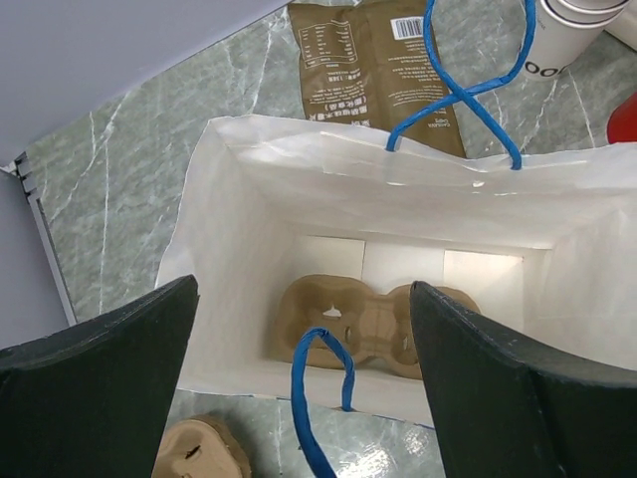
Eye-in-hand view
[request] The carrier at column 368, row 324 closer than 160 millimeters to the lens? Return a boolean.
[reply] false
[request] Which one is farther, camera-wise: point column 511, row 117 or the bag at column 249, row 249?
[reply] point column 511, row 117
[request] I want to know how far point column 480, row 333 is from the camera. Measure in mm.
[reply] 92 millimeters
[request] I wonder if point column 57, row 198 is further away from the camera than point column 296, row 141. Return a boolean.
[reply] true
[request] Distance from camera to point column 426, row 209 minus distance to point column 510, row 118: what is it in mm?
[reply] -167 millimeters
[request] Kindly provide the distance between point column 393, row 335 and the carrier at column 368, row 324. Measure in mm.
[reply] 30 millimeters
